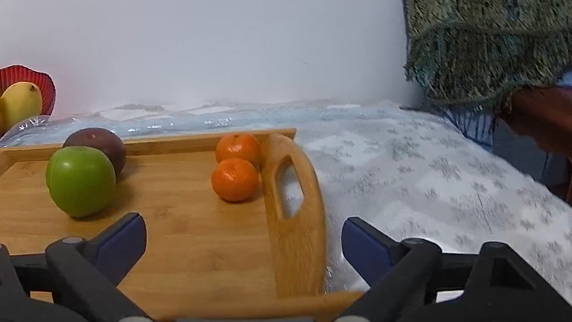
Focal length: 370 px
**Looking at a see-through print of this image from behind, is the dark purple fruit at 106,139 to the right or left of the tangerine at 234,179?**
Right.

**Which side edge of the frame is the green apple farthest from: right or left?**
Right.

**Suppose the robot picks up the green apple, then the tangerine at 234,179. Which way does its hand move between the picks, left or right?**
Right.

